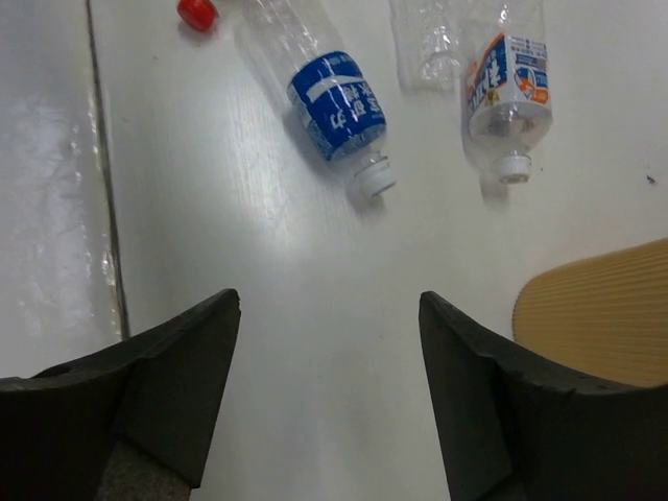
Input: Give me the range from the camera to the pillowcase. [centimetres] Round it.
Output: No pillowcase visible.
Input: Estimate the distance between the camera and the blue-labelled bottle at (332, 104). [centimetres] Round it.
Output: 32
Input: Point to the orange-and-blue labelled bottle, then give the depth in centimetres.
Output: (508, 88), 36 cm
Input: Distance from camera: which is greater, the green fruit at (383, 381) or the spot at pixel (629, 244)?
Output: No green fruit in view.
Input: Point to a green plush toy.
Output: Can't see any green plush toy.
